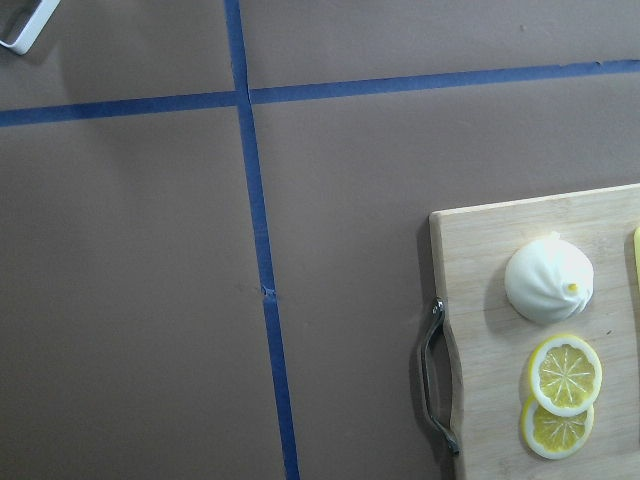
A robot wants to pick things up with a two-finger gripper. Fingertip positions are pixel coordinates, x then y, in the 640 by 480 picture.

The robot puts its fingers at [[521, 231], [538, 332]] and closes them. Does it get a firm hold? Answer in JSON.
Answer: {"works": true}

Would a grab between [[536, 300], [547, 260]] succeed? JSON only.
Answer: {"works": false, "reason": "too_narrow"}

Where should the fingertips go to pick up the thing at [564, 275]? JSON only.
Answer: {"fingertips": [[528, 335], [555, 225]]}

